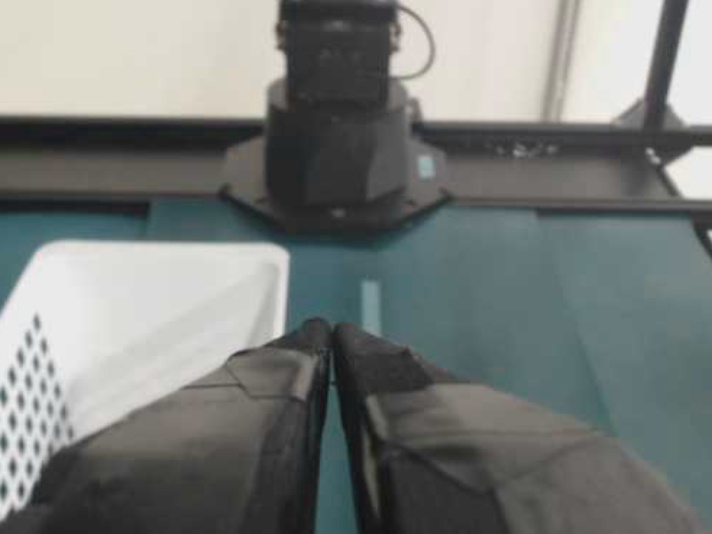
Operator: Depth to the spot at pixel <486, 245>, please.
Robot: Approximately 74.0cm.
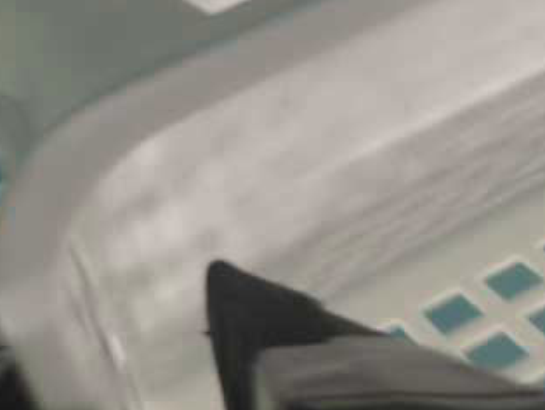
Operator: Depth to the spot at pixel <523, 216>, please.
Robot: Approximately 27.1cm.
